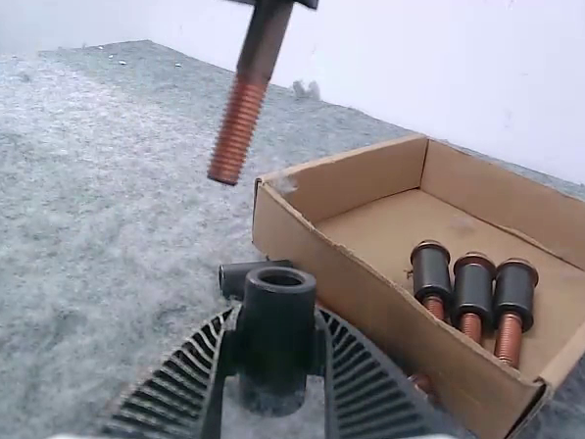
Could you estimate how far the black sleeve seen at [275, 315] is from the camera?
0.109 metres
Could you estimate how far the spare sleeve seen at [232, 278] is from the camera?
0.213 metres
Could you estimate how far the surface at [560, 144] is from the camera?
0.385 metres
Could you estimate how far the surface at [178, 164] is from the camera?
0.319 metres
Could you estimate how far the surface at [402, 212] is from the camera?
0.304 metres
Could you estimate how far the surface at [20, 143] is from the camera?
0.323 metres
